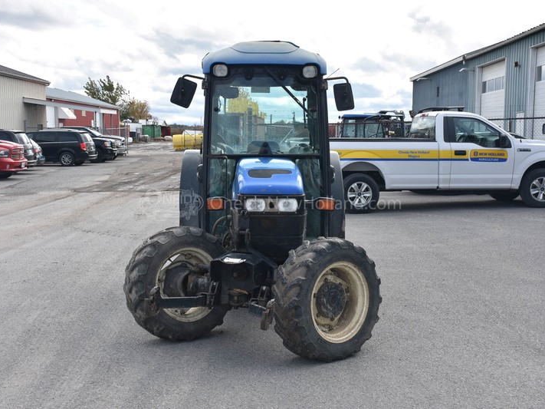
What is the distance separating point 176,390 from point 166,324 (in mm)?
940

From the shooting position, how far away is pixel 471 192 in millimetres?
15538

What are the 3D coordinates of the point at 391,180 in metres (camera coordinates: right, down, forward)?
(2.73, -0.55, 14.73)

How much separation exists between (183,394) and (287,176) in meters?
2.05

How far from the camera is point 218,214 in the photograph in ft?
20.6

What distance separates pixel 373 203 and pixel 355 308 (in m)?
9.69

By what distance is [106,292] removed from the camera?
7330mm

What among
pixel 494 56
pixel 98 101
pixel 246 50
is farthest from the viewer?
pixel 98 101

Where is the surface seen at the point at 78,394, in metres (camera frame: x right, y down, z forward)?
(-1.34, 1.32, 4.44)

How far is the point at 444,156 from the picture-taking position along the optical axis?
577 inches

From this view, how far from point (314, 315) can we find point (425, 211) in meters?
10.5

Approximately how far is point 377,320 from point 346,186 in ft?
30.5

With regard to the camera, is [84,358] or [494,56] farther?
[494,56]

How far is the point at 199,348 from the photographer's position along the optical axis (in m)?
5.42

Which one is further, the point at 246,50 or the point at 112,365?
the point at 246,50

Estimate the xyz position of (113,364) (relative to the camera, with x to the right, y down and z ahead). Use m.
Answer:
(-1.25, 1.26, 5.05)

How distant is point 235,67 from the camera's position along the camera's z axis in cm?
629

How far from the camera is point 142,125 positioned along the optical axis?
7477 centimetres

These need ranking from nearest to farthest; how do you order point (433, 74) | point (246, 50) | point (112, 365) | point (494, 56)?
point (112, 365)
point (246, 50)
point (494, 56)
point (433, 74)

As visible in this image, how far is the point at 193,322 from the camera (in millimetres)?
5494

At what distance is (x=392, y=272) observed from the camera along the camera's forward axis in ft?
28.0

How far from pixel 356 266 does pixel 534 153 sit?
1144 cm

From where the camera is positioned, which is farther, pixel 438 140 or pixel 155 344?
pixel 438 140
